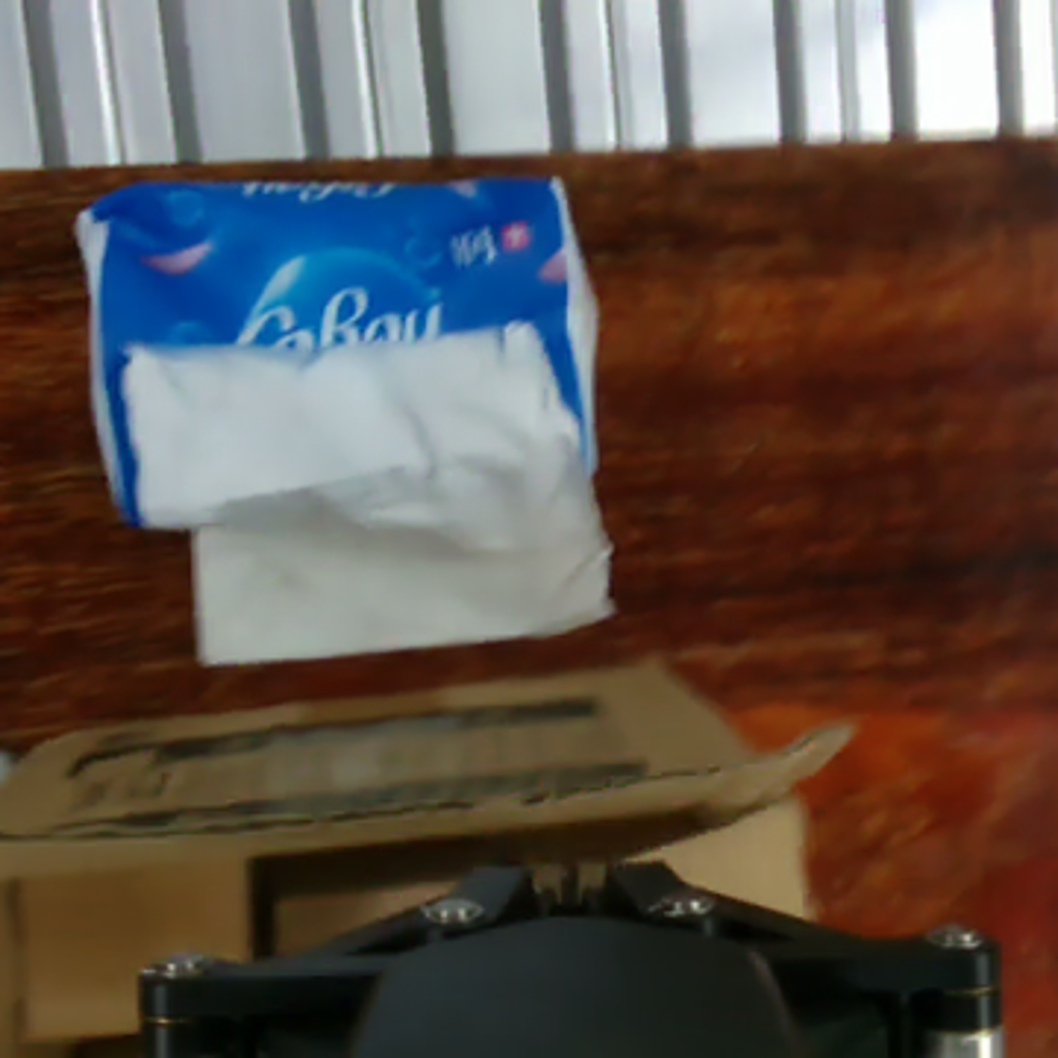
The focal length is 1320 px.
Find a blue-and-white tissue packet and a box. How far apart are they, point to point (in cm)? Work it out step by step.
Blue-and-white tissue packet: pixel (342, 324), depth ≈ 38.6 cm
Box: pixel (224, 836), depth ≈ 27.4 cm
Difference across the image ≈ 12.4 cm
Depth difference = 38.6 - 27.4 = 11.2 cm
Distance = √(difference across the image² + depth difference²) = √(12.4² + 11.2²) = 16.7 cm
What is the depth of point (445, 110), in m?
0.436
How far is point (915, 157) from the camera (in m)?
0.466
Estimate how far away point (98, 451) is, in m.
0.427
